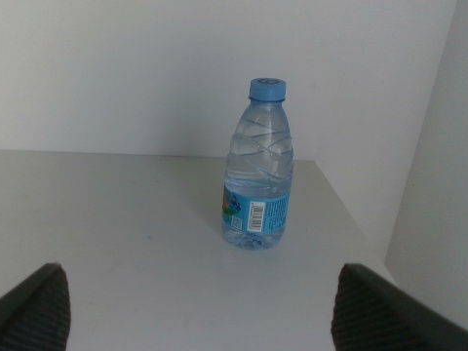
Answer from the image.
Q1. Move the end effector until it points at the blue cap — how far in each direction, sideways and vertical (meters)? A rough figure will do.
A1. right by 0.07 meters; up by 0.01 meters

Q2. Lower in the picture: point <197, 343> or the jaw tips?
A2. point <197, 343>

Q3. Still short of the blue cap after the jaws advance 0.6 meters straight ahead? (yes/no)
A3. no

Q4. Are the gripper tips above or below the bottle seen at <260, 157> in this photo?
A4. below

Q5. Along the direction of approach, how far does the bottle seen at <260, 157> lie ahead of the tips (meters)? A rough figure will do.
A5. approx. 0.29 meters

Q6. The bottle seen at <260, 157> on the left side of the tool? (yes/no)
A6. no

